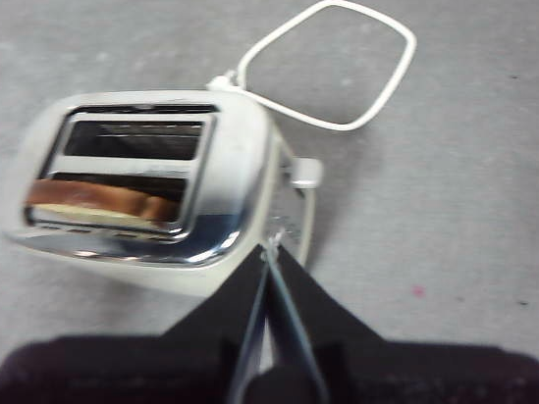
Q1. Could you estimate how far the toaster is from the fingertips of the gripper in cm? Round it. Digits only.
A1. 25

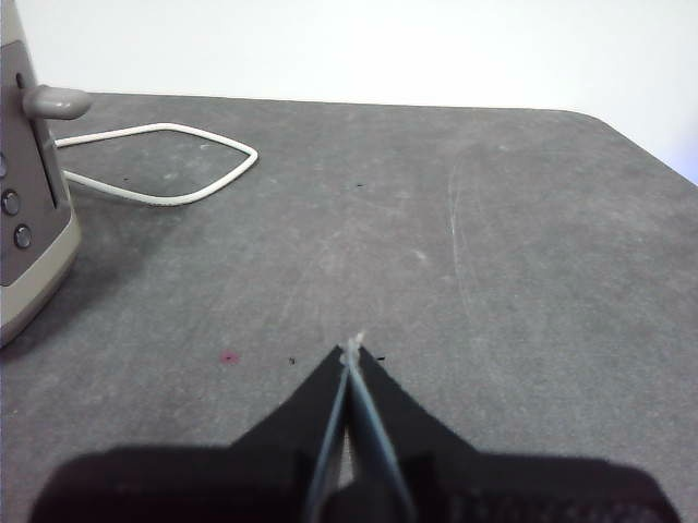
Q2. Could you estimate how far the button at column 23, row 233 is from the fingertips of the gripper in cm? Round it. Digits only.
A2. 23

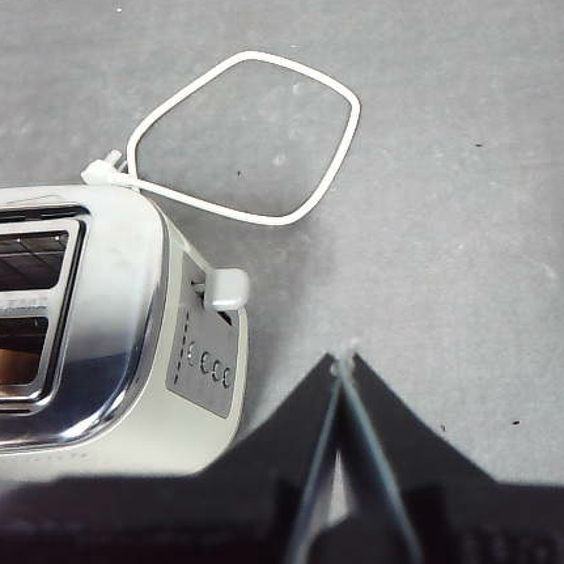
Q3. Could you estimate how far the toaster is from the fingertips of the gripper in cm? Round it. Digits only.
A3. 22

